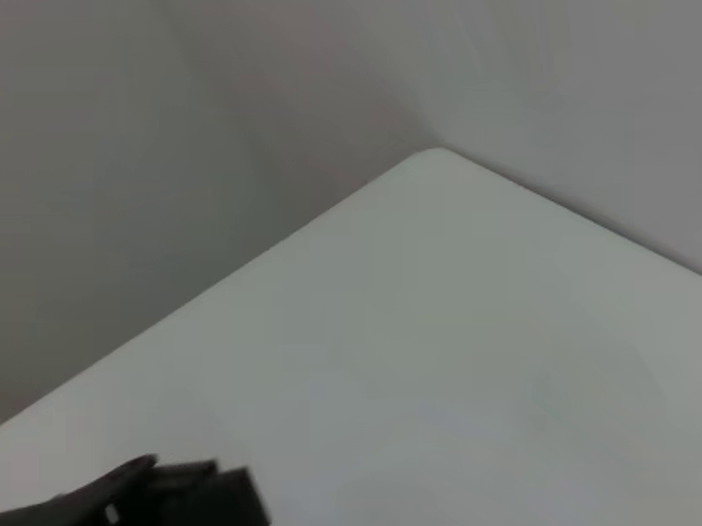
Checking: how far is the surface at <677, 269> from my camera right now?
Estimated at 0.607 m.
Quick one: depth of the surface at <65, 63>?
The camera is 1.077 m from the surface at <65, 63>.
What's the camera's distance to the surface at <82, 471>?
Somewhere near 0.709 m.
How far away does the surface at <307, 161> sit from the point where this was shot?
It's roughly 1.150 m from the lens.
